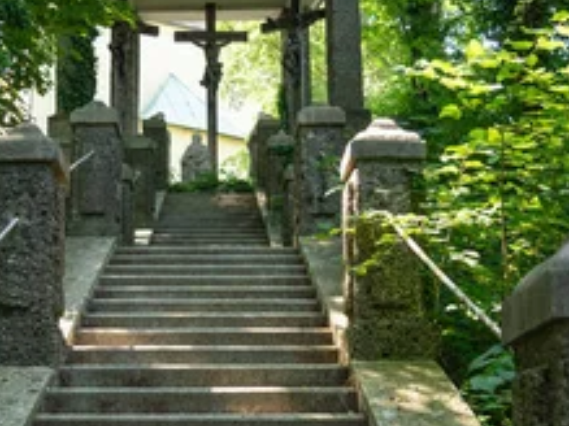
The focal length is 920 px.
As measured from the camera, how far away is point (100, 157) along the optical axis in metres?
8.98

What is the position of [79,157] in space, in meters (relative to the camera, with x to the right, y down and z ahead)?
(-2.06, -0.56, 9.08)

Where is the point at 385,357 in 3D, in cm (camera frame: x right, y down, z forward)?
(57, 83, 528)

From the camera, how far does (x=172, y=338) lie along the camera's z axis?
593cm

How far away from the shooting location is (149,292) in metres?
6.95

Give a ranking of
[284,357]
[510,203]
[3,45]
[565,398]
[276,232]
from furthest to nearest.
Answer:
[276,232]
[3,45]
[284,357]
[510,203]
[565,398]

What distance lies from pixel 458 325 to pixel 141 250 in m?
3.30

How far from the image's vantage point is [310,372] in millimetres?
5384

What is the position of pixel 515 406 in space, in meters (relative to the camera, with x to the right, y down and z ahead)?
(0.64, 0.54, 2.59)

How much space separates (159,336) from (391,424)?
2070 millimetres

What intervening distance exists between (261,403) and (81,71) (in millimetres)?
9279

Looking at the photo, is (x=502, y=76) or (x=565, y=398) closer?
(x=565, y=398)

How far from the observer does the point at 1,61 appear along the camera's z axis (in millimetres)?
8083

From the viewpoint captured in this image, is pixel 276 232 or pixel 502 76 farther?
pixel 276 232

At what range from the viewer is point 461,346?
6182 mm

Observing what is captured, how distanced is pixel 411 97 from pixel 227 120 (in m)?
30.0

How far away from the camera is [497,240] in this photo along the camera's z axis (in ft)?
15.9

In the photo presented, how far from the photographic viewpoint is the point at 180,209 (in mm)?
12732

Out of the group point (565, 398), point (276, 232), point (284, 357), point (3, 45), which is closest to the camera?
point (565, 398)

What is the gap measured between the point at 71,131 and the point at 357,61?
458 cm

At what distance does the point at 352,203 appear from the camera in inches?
224

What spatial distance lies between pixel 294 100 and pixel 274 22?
5.22 ft

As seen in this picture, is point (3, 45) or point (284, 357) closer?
point (284, 357)
